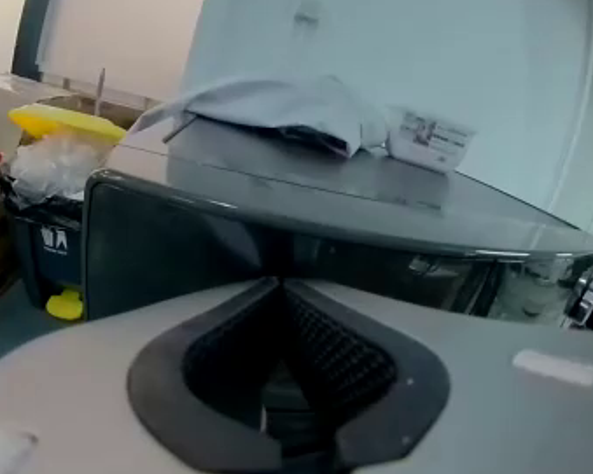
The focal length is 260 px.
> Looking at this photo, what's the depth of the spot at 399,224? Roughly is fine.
14 cm
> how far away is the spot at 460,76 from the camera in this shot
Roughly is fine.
91 cm
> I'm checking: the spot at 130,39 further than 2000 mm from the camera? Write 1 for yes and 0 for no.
0
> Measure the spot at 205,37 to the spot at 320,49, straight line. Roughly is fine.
41 cm
